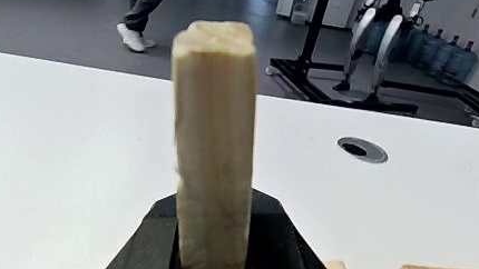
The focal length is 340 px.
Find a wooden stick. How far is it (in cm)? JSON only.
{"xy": [213, 53], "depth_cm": 5.3}
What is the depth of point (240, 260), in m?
0.06
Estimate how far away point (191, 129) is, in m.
0.06
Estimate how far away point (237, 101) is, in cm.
5.7
